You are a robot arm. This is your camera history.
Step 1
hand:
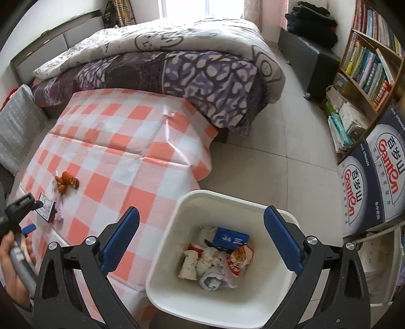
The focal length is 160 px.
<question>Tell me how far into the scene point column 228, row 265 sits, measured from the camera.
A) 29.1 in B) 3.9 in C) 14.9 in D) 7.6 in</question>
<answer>C</answer>
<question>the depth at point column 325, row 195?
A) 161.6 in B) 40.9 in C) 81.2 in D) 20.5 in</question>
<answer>D</answer>
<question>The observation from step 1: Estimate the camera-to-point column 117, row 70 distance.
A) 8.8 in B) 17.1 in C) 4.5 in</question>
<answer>B</answer>
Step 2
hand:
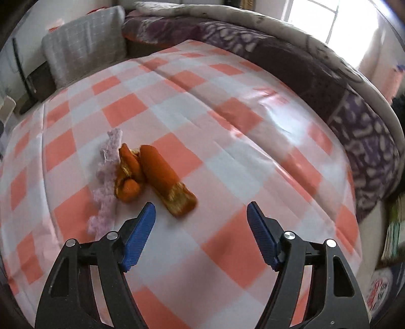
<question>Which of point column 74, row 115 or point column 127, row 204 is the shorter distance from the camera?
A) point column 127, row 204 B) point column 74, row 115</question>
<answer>A</answer>
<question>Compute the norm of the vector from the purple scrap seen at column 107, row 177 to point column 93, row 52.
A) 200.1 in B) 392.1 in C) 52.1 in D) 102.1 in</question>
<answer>C</answer>
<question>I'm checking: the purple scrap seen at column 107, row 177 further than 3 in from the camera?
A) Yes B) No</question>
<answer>A</answer>
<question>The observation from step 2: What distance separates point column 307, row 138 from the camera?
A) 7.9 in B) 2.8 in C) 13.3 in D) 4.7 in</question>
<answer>A</answer>
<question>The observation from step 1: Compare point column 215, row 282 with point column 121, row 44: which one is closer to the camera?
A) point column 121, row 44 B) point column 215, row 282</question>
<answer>B</answer>
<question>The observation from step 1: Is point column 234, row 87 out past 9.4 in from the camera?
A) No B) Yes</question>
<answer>B</answer>
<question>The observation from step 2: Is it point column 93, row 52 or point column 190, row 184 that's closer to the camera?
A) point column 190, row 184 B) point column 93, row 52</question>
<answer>A</answer>
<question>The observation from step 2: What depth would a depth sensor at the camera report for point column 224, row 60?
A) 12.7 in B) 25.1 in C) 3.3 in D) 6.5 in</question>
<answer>A</answer>
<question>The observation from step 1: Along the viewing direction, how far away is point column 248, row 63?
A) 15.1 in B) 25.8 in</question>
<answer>A</answer>
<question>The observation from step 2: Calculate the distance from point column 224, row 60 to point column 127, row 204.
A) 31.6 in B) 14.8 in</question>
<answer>B</answer>
